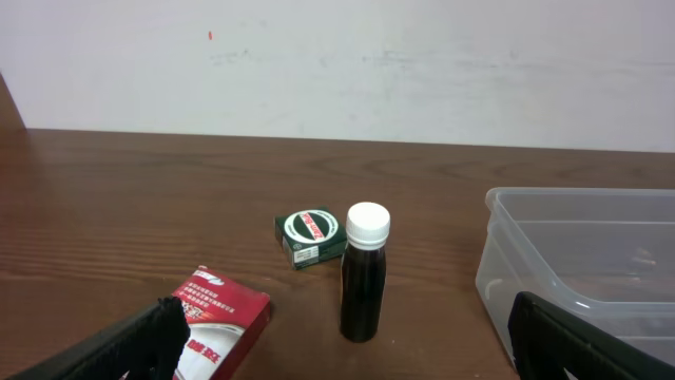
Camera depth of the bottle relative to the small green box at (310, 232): closer.
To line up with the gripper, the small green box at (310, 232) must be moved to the right in this image.
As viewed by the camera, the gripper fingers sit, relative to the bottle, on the left.
